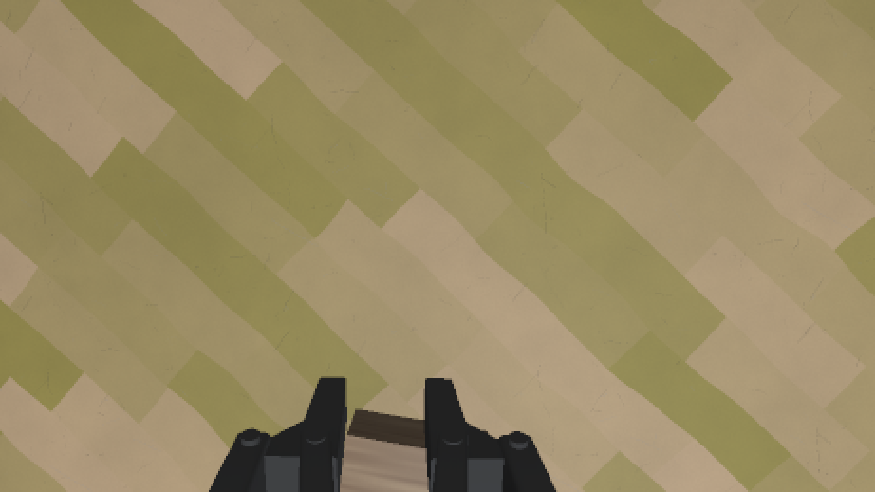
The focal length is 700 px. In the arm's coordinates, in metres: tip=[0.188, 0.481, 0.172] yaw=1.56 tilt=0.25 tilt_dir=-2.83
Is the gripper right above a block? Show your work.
Block: pixel (388, 466)
Going straight down, the gripper lands at: (408, 311)
Gap right in the image ≈ -0.005 m
Gap up in the image ≈ -0.055 m
Image right, in the arm's axes = (cos(yaw), sin(yaw)) = (cos(1.56), sin(1.56)) = (0.011, 1.000)
Image up, in the arm's axes = (-sin(yaw), cos(yaw)) = (-1.000, 0.011)
Move = gap right × image right + gap up × image up = -0.005 × (0.011, 1.000) + (-0.055) × (-1.000, 0.011) = (0.055, -0.006) m
New position = tip + move = (0.188, 0.481) + (0.055, -0.006) = (0.243, 0.475) m
Length of the move = √(0.055² + (-0.006)²) = 0.055 m
Lined up (within 0.02 m)? 0.055 ≥ 0.02, so no
